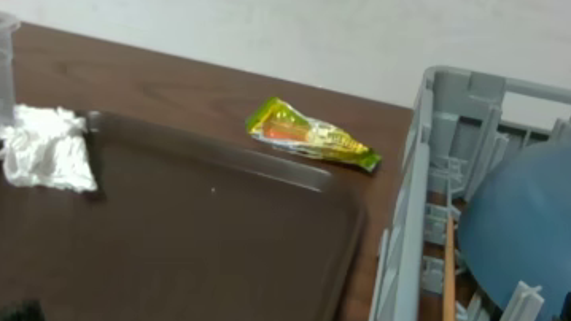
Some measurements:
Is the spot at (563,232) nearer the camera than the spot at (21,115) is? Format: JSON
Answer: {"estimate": true}
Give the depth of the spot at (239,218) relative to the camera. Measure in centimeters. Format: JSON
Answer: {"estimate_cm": 39.6}
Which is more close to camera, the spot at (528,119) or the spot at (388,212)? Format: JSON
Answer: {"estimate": "spot at (388,212)"}
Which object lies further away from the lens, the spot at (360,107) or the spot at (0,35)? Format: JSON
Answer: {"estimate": "spot at (360,107)"}
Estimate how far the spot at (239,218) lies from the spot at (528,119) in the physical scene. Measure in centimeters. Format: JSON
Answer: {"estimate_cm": 30.8}
